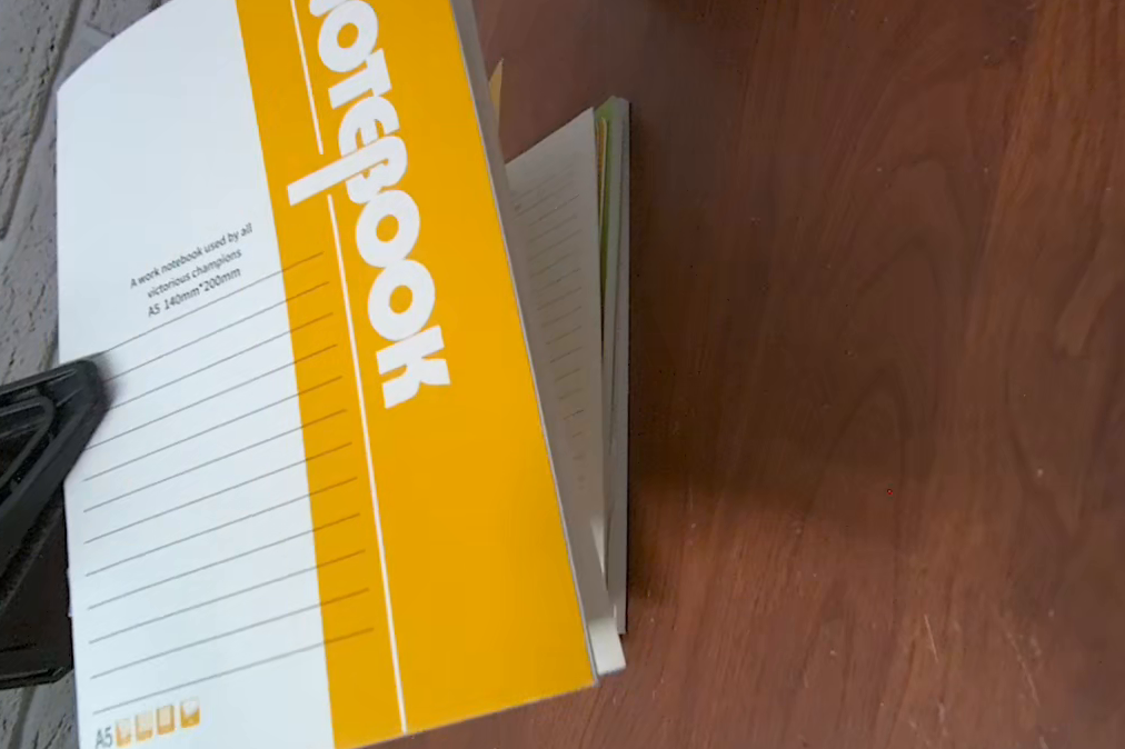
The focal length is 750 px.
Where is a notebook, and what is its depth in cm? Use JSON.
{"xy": [344, 303], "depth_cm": 19.0}
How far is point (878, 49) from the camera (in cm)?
23.5
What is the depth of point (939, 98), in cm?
21.5
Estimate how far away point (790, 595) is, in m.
0.213
